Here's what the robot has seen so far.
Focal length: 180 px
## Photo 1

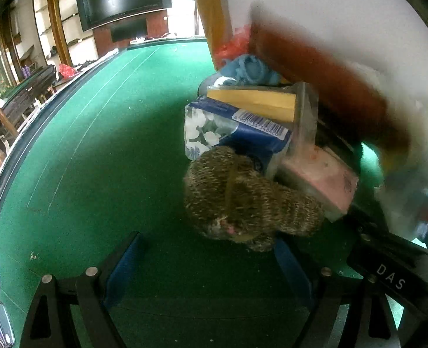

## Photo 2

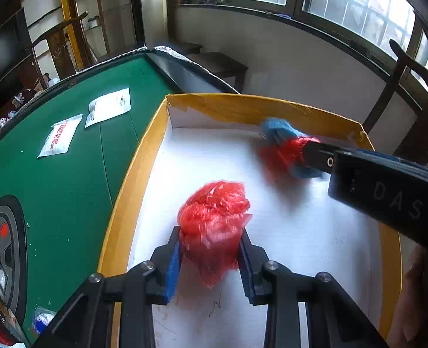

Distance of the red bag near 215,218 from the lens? Depth: 9.7 centimetres.
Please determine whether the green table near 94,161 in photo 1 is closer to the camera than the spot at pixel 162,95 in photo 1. Yes.
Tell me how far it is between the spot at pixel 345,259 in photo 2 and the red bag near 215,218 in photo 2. My estimate is 13.2 centimetres.
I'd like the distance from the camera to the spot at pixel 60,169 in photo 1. About 14.3 centimetres.
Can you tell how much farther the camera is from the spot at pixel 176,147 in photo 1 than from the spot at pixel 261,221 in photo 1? 8.6 centimetres.
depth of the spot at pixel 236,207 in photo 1 Around 7.6 centimetres.
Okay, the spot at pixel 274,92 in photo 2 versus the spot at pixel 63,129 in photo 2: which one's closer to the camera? The spot at pixel 63,129 in photo 2, I think.
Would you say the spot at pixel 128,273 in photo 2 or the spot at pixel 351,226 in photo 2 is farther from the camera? That's the spot at pixel 351,226 in photo 2.
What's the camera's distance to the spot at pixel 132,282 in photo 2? Looks like 5.9 centimetres.
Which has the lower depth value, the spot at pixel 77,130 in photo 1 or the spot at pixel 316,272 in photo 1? It looks like the spot at pixel 316,272 in photo 1 is nearer.
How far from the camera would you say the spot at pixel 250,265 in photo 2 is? Approximately 7.4 centimetres.
